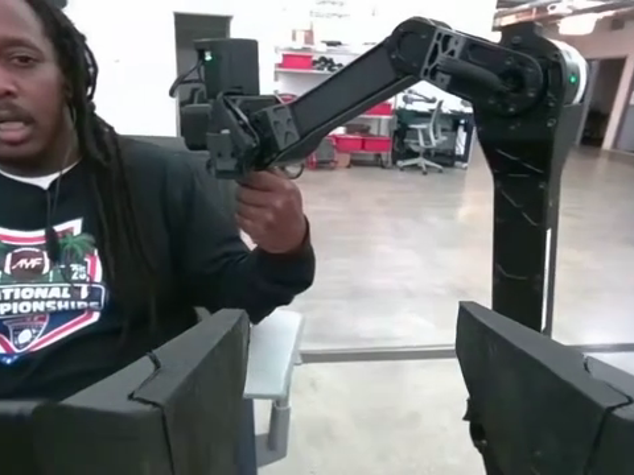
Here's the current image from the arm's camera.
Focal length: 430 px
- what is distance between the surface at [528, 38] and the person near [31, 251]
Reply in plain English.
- Around 66.6 cm.
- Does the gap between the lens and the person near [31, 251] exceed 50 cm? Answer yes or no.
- Yes.
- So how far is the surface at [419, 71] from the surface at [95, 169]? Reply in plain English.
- Close to 52.4 cm.
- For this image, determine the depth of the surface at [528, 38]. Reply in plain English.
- 30.8 cm, roughly.
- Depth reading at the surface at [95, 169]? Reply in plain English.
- The surface at [95, 169] sits about 65.9 cm away.
